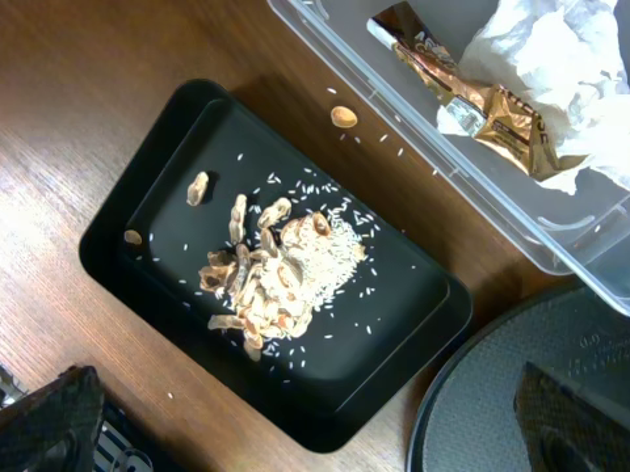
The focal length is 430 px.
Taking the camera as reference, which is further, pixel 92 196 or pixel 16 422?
pixel 92 196

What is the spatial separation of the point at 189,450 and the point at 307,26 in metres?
0.397

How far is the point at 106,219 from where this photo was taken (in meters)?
0.345

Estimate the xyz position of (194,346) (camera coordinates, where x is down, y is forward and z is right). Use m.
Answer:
(0.093, 0.358, -0.101)

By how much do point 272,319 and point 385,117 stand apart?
0.620 feet

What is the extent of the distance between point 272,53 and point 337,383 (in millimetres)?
281

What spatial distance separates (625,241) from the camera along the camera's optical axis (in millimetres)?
311

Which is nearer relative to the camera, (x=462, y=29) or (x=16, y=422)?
(x=16, y=422)

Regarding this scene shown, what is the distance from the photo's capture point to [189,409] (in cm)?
40.4

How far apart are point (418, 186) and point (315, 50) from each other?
13.1cm

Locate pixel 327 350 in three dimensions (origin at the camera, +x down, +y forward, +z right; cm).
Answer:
(10.0, 37.0, 1.1)

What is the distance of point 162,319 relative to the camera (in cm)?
35.9

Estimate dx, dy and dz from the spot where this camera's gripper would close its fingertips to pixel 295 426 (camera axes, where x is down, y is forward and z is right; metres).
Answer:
(0.128, 0.265, -0.015)

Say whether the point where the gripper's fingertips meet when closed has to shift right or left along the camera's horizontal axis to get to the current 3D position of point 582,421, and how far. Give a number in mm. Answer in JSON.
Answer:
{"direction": "right", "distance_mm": 47}

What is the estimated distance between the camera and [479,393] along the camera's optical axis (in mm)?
356

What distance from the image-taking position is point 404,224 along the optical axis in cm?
34.2

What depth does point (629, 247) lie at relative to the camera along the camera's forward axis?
0.310 metres

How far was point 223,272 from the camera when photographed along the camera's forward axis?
35.5 cm

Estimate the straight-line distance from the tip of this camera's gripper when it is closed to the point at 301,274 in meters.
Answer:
0.258

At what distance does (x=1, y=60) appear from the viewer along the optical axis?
0.362m

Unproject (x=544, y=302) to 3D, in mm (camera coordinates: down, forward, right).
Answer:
(52, 332, 179)

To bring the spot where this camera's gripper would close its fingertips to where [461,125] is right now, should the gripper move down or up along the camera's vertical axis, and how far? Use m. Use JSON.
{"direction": "up", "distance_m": 0.112}

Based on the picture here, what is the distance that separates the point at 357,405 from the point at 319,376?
4.1cm

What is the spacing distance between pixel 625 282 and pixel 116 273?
1.225ft

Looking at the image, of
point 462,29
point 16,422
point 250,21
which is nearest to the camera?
point 16,422

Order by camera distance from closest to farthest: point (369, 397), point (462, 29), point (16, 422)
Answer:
point (16, 422)
point (462, 29)
point (369, 397)

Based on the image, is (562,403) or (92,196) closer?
(562,403)
